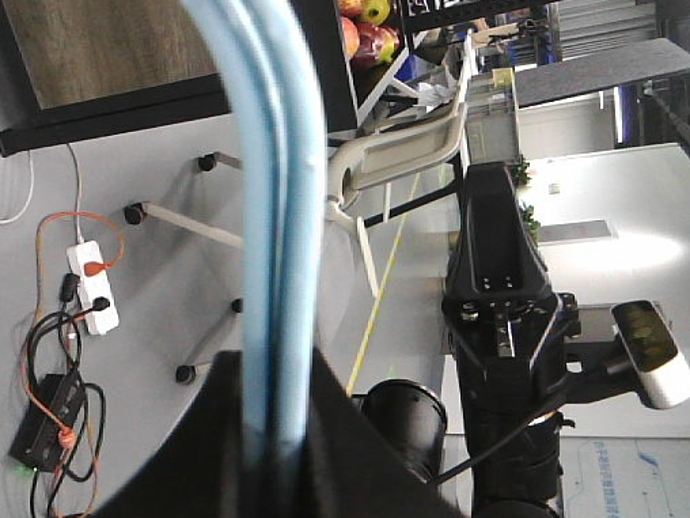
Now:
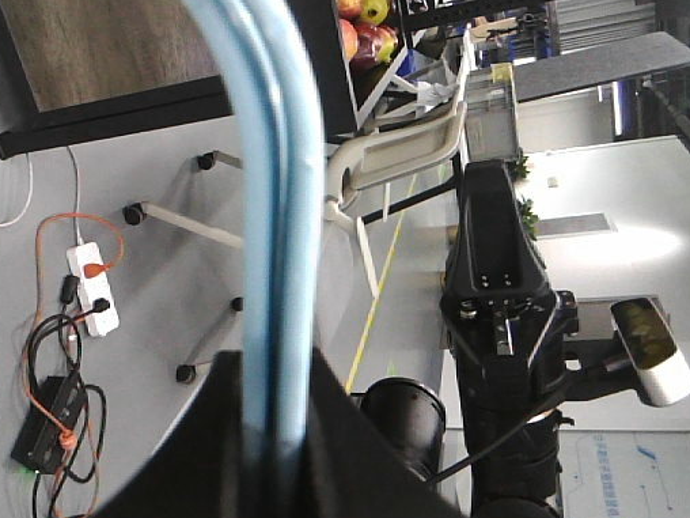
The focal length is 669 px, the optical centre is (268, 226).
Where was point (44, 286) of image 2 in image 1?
[44, 283]
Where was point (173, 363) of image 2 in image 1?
[173, 363]
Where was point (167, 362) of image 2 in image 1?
[167, 362]
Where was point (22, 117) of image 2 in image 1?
[24, 115]
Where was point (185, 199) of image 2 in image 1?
[186, 199]
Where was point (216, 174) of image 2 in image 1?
[217, 175]
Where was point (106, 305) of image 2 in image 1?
[106, 303]
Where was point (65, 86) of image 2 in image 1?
[67, 83]
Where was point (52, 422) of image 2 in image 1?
[51, 419]
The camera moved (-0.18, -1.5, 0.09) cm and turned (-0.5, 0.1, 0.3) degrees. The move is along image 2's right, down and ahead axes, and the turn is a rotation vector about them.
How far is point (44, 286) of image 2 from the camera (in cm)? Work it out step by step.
In image 1: (44, 283)
Lens distortion: small
Corrected for the turn = (44, 283) rotated by (0.5, -0.1, -0.3) degrees = (43, 278)
Disparity in y = 278 - 286 = -8 px, too small to triangulate
Estimated depth ~ 141.3 cm
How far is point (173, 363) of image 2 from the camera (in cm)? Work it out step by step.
In image 1: (173, 363)
Lens distortion: small
Corrected for the turn = (173, 363) rotated by (0.5, -0.1, -0.3) degrees = (173, 357)
Disparity in y = 357 - 363 = -6 px, too small to triangulate
Estimated depth ~ 189.7 cm
